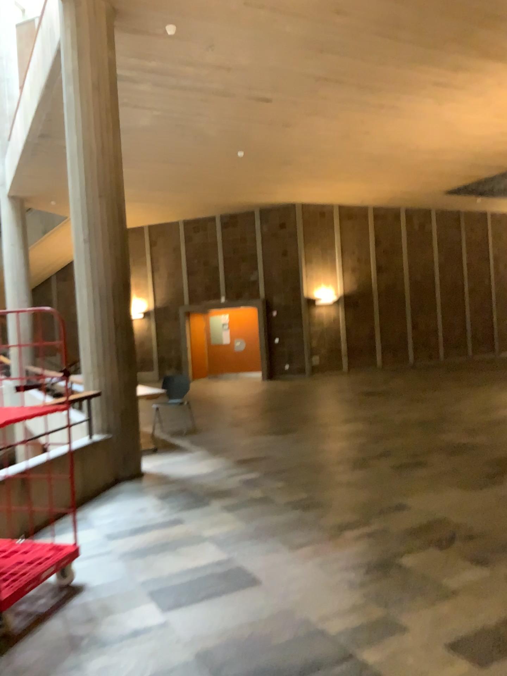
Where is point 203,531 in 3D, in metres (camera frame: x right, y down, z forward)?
(-0.37, 1.40, 4.11)

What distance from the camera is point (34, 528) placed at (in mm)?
4035

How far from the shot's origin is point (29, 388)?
3.50m

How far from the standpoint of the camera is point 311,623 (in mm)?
2760

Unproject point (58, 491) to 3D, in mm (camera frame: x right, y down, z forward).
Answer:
(-1200, 948, 3486)

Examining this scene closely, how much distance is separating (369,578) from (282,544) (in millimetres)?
742

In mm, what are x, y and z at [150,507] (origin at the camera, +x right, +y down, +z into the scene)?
(-851, 1399, 4668)

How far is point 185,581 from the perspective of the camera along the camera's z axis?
3.30 meters

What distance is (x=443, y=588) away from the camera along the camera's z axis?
9.94 feet

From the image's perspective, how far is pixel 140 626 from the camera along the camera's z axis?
9.27 feet

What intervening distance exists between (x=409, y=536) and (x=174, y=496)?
2068 mm

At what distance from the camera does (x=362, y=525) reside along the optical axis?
4035 millimetres

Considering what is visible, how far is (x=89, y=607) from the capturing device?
306 centimetres

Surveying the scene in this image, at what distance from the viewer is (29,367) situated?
11.6ft
